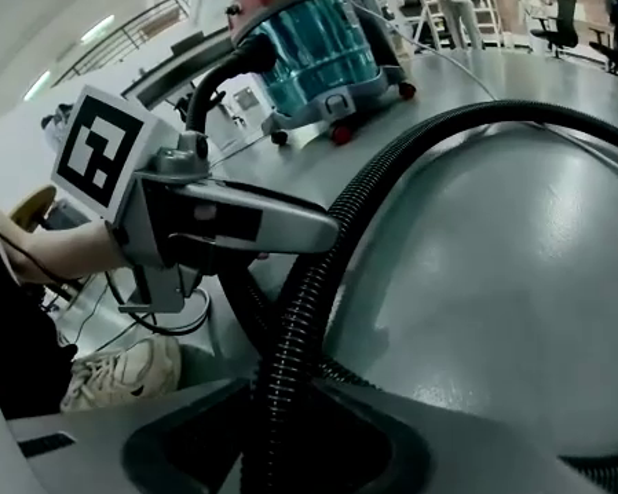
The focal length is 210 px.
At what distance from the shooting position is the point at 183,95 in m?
2.242

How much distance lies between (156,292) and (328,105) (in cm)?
46.9

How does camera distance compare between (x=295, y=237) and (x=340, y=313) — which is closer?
(x=295, y=237)

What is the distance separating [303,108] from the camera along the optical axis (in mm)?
480

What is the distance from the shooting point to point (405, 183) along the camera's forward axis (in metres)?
0.293

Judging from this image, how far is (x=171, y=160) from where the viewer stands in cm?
10.9

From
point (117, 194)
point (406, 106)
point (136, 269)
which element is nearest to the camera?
point (117, 194)

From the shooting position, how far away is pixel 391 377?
14.0 cm

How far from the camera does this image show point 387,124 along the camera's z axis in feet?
1.524

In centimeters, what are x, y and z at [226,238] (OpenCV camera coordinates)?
(-4.9, -0.6, 11.9)

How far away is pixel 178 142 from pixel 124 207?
72mm

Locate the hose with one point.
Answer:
(311, 295)

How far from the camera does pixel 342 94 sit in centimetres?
41.1

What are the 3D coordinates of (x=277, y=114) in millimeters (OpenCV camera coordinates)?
(-79, -381, 555)

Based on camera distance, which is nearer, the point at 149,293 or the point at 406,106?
the point at 149,293

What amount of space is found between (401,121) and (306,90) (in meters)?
0.228

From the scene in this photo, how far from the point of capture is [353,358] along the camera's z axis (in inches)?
6.38

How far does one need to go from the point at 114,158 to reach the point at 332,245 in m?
0.139
